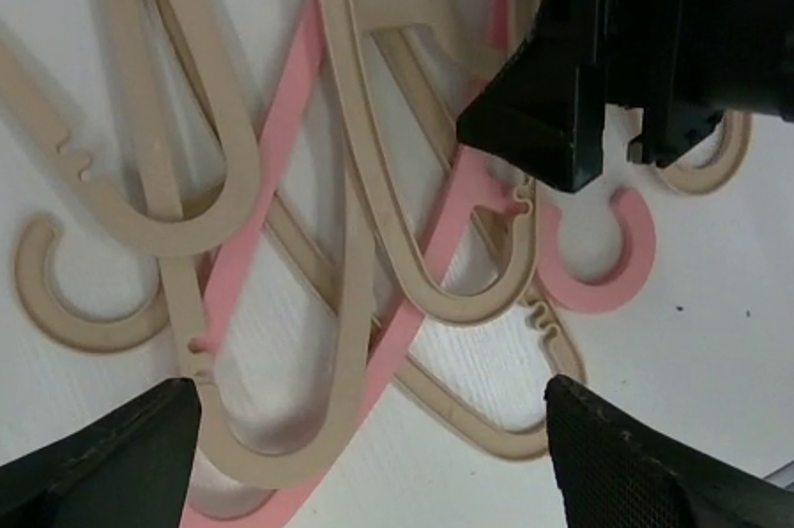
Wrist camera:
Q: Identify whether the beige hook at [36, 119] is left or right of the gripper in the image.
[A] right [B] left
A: B
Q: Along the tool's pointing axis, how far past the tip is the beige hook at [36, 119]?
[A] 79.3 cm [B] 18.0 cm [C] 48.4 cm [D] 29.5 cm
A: B
